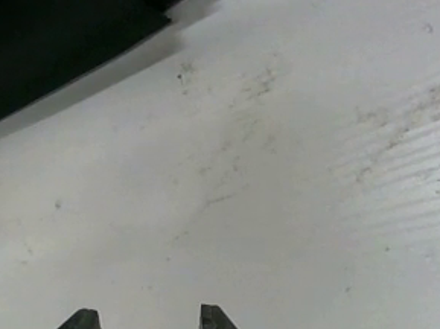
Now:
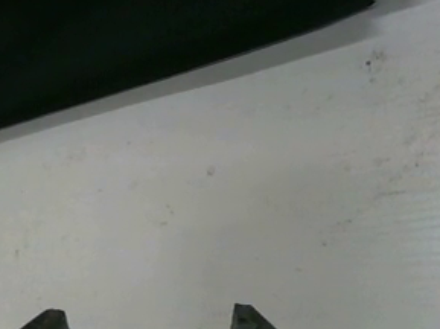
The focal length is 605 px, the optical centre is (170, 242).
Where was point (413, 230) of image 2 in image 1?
[242, 233]
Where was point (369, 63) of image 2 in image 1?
[180, 76]
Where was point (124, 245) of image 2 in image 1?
out of view
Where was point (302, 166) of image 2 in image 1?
[137, 186]
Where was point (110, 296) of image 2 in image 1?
out of view
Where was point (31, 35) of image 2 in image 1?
out of view
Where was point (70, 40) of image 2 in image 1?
out of view
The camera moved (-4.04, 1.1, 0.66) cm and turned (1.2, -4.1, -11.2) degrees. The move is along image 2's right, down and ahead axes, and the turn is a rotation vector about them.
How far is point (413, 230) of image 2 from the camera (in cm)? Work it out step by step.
Same point in image 1: (242, 233)
Lens distortion: small
Corrected for the turn = (242, 233) rotated by (-1.2, 4.1, 11.2) degrees = (285, 264)
Shift in x = 285 − 413 = -128 px
Pixels from centre = 285 − 170 = 115 px
Depth = (focal length × move right − pixels from centre × move ahead) / shift = (605 × (-4.04) − 115 × 0.66) / (-128) = (-2444.2 − 75.9) / (-128) = -2520.1 / (-128) = 19.7 cm
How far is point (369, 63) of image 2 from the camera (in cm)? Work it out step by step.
Same point in image 1: (180, 76)
Lens distortion: small
Corrected for the turn = (180, 76) rotated by (-1.2, 4.1, 11.2) degrees = (254, 98)
Shift in x = 254 − 369 = -115 px
Pixels from centre = 254 − 170 = 84 px
Depth = (focal length × move right − pixels from centre × move ahead) / shift = (605 × (-4.04) − 84 × 0.66) / (-115) = (-2444.2 − 55.44) / (-115) = -2499.64 / (-115) = 21.7 cm
